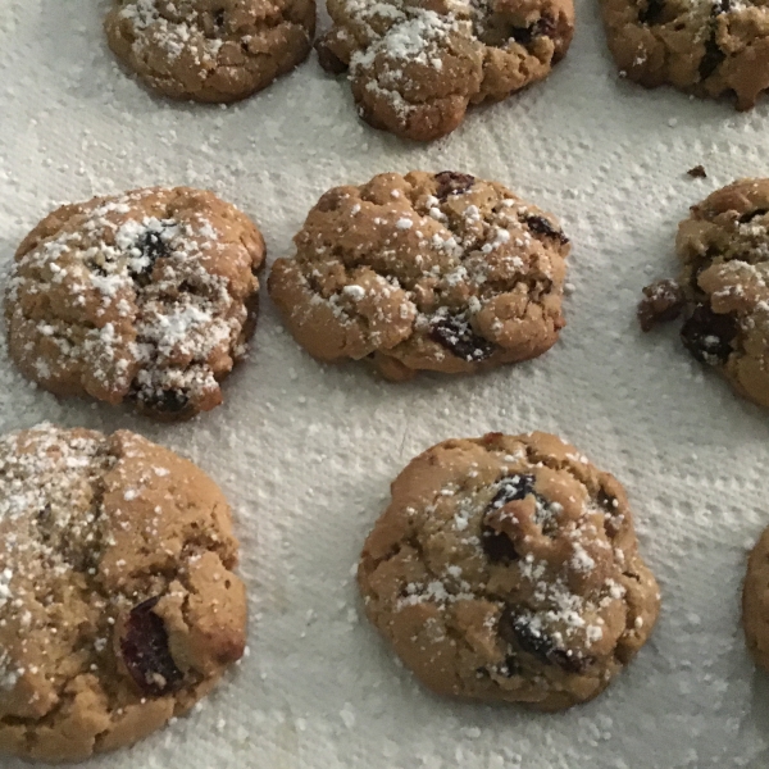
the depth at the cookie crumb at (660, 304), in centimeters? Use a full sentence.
Seen from the camera, the cookie crumb at (660, 304) lies at a depth of 30.6 cm.
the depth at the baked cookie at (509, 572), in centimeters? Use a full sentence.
Seen from the camera, the baked cookie at (509, 572) lies at a depth of 27.2 cm.
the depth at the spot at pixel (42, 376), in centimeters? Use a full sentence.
Seen from the camera, the spot at pixel (42, 376) lies at a depth of 29.7 cm.
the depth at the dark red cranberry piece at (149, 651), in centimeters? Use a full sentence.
Seen from the camera, the dark red cranberry piece at (149, 651) lies at a depth of 26.8 cm.
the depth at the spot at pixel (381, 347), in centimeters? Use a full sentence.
Seen from the camera, the spot at pixel (381, 347) lies at a depth of 29.7 cm.
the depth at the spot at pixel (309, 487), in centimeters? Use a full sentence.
Seen from the camera, the spot at pixel (309, 487) lies at a depth of 29.5 cm.
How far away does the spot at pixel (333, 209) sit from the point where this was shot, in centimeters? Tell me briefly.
The spot at pixel (333, 209) sits 31.1 cm from the camera.
